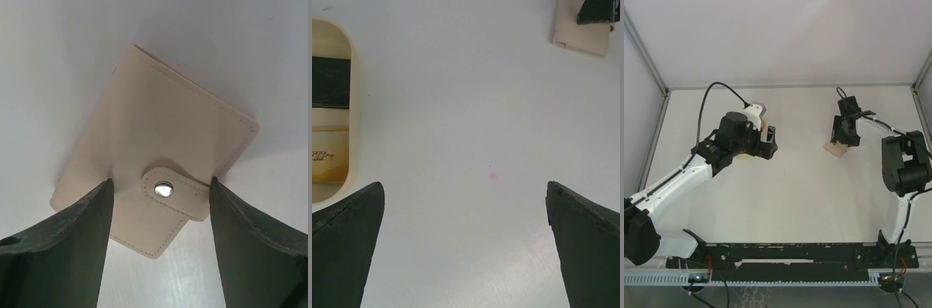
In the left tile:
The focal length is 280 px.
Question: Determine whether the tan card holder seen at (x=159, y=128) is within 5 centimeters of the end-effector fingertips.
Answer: yes

